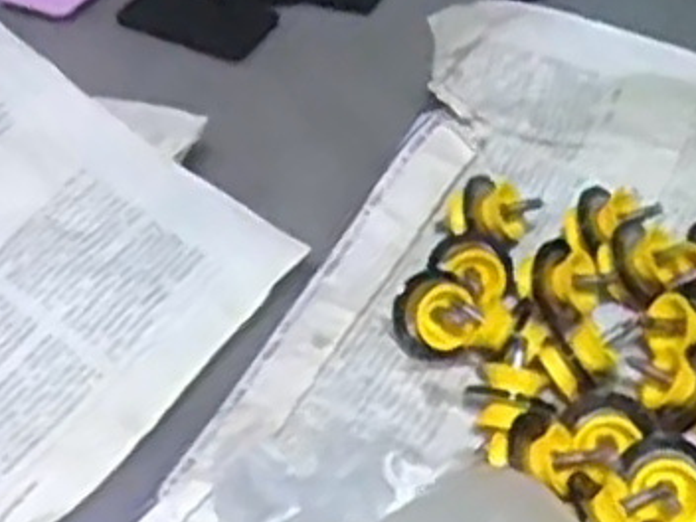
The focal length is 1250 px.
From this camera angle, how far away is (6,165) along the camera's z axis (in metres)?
0.53

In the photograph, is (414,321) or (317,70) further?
(317,70)

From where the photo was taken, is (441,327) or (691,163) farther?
(691,163)

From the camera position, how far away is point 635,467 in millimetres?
437

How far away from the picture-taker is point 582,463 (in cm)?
44.1

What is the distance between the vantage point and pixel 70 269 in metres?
0.51

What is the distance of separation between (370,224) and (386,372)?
0.252 ft

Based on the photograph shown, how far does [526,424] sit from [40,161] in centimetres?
23.8

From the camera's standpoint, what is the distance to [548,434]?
444mm

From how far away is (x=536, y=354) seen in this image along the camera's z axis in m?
0.48

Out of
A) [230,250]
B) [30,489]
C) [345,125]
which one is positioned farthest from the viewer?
[345,125]

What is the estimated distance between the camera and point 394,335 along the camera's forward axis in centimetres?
50.4

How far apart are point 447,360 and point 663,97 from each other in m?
0.17

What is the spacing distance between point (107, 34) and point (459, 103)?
0.676 ft

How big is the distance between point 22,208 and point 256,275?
0.11m

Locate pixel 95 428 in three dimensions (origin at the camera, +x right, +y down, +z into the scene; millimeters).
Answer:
(-96, 64, 475)

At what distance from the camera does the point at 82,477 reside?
46.4 cm

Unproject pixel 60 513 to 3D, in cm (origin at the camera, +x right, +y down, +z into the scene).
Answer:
(-10.6, 9.2, 45.8)

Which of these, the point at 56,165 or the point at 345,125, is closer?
the point at 56,165

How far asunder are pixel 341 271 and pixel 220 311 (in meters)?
0.06

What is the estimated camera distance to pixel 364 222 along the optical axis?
21.46 inches

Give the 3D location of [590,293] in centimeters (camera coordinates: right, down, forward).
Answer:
(9.5, 1.2, 50.3)

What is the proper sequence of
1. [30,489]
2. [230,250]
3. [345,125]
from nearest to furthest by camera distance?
[30,489] < [230,250] < [345,125]
